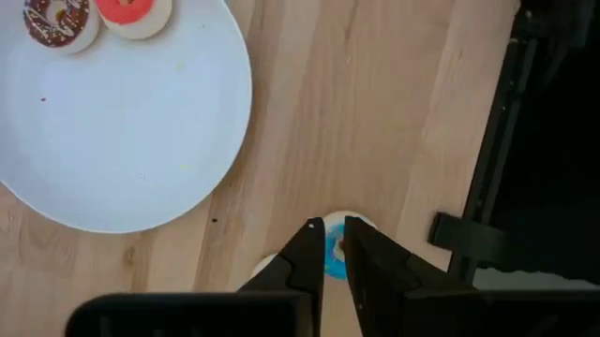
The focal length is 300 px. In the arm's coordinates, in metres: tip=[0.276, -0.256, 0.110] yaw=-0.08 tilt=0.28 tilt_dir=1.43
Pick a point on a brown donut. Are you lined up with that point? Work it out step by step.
Brown donut: pixel (54, 26)
Where the gripper would land: (313, 185)
Offset right in the image ≈ -0.175 m
Offset up in the image ≈ 0.111 m
Image right, in the arm's axes = (cos(yaw), sin(yaw)) = (cos(-0.08), sin(-0.08)) = (0.997, -0.080)
Image up, in the arm's axes = (-sin(yaw), cos(yaw)) = (0.080, 0.997)
Move = offset right × image right + offset up × image up = -0.175 × (0.997, -0.080) + 0.111 × (0.080, 0.997) = (-0.166, 0.125) m
Target = tip + move = (0.276, -0.256) + (-0.166, 0.125) = (0.110, -0.131) m
Distance to move = √((-0.166)² + 0.125²) = 0.208 m
Lined up (within 0.02 m)? 0.208 ≥ 0.02, so no
